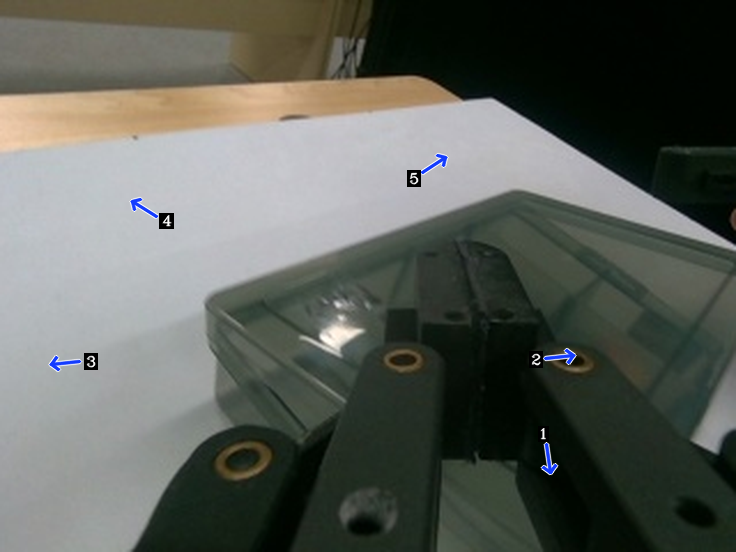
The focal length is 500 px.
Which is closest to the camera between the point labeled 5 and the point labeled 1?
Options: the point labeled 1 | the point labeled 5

the point labeled 1

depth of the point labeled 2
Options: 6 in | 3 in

3 in

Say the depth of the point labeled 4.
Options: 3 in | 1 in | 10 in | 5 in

10 in

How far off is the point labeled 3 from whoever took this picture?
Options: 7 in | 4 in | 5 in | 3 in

7 in

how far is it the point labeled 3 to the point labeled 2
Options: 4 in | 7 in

7 in

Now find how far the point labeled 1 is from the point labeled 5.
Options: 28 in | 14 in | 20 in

14 in

